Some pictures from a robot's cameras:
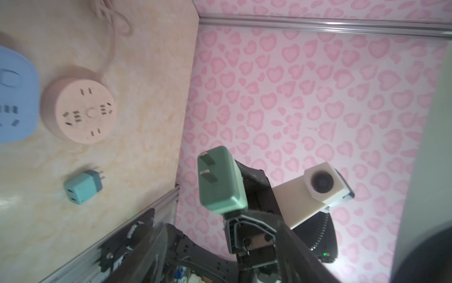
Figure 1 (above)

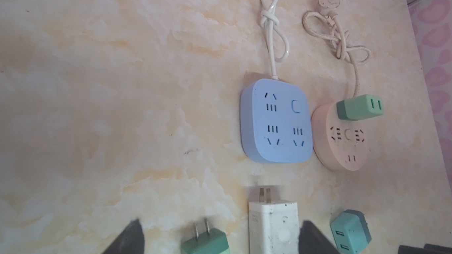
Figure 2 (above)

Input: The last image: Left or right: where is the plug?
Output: right
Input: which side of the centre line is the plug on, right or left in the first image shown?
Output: left
